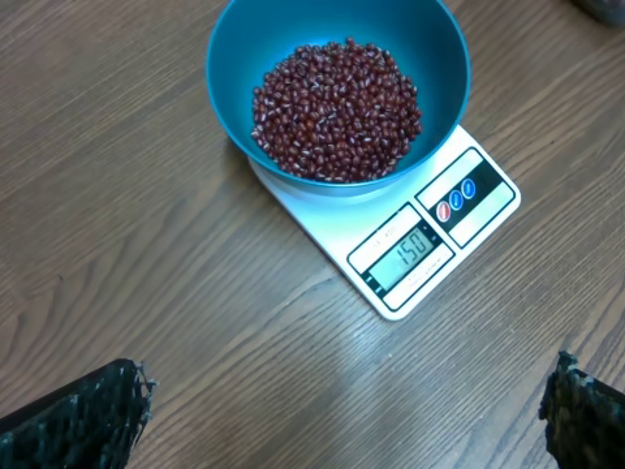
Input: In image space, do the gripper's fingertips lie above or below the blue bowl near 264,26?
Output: Below
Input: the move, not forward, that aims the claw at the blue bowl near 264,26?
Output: 0.061 metres left and 0.074 metres up
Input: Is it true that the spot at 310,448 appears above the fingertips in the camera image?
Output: No
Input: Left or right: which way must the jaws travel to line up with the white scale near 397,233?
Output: Right
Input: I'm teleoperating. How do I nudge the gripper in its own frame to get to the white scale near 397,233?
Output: 0.037 metres right, 0.069 metres down and 0.222 metres forward
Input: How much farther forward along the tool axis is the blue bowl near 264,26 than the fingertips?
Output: 0.268 metres
